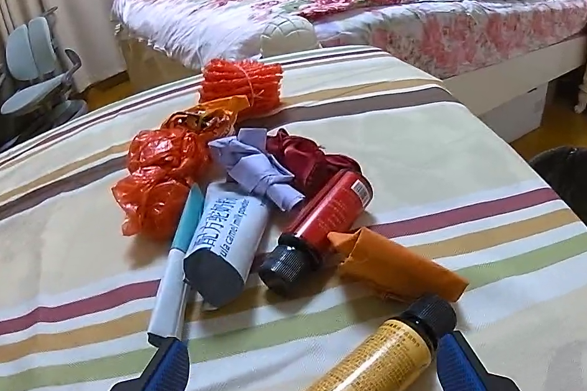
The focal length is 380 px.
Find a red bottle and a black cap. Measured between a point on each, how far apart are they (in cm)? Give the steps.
Red bottle: pixel (342, 199), depth: about 18.0 cm
Black cap: pixel (283, 264), depth: about 16.1 cm
Gap across the image: about 4.0 cm
Depth gap = 18.0 - 16.1 = 1.9 cm
Distance = sqrt(gap across the image^2 + depth gap^2) = sqrt(4.0^2 + 1.9^2) = 4.4 cm
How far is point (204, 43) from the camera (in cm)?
61.6
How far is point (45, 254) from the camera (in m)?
0.211
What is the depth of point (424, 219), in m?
0.196
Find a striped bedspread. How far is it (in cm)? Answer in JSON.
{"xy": [4, 309], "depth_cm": 18.1}
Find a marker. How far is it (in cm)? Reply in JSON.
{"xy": [173, 289], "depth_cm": 15.7}
